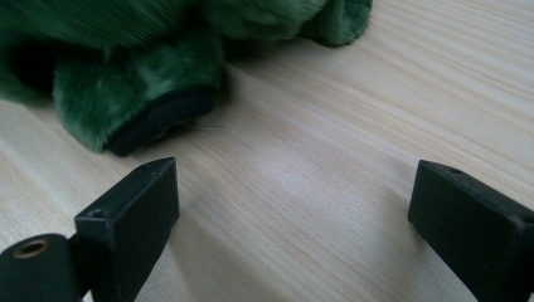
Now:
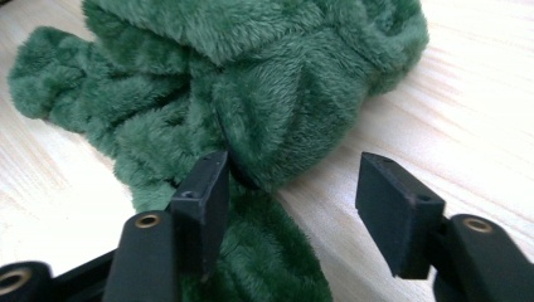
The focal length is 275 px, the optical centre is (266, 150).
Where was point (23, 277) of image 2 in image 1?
on the gripper
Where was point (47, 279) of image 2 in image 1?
on the gripper
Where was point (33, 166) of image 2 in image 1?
out of view
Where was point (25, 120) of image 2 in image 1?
out of view
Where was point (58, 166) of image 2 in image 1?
out of view
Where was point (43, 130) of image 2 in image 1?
out of view
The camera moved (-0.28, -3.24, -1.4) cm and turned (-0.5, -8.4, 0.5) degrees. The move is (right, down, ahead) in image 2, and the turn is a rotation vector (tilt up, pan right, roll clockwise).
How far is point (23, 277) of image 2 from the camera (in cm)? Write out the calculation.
Same point in image 1: it moves with the camera, so can't triangulate
Depth ≈ 5.1 cm
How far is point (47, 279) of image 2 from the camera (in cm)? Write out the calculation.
Same point in image 1: it moves with the camera, so can't triangulate
Depth ≈ 5.3 cm
